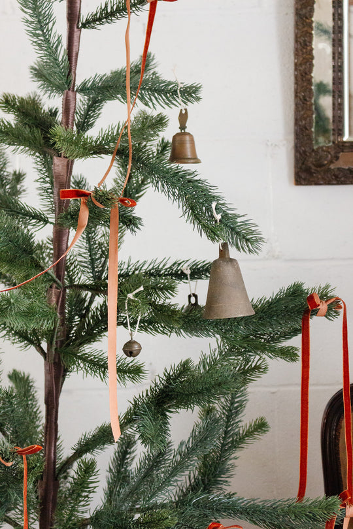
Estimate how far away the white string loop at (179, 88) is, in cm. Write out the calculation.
Edges: (174, 66), (183, 109)
Actual size ~ 5.5 cm
Size in the image = sqrt((183 - 174)**2 + (109 - 66)**2) = 44 px
Focal length ~ 1110 px
Distance = focal length * actual size / size in the image = 1110 * 5.5 / 44 = 138.8 cm
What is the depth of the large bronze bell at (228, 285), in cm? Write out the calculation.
Edges: (225, 242), (225, 318)
Actual size ~ 9.5 cm
Size in the image = 318 - 242 = 76 px
Distance = focal length * actual size / size in the image = 1110 * 9.5 / 76 = 138.8 cm
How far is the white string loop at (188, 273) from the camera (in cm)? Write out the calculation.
Edges: (186, 265), (195, 294)
Actual size ~ 4.0 cm
Size in the image = sqrt((195 - 186)**2 + (294 - 265)**2) = 30 px
Distance = focal length * actual size / size in the image = 1110 * 4.0 / 30 = 148.0 cm
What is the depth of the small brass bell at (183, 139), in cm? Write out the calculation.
Edges: (181, 108), (195, 163)
Actual size ~ 7.6 cm
Size in the image = sqrt((195 - 181)**2 + (163 - 108)**2) = 57 px
Distance = focal length * actual size / size in the image = 1110 * 7.6 / 57 = 148.0 cm
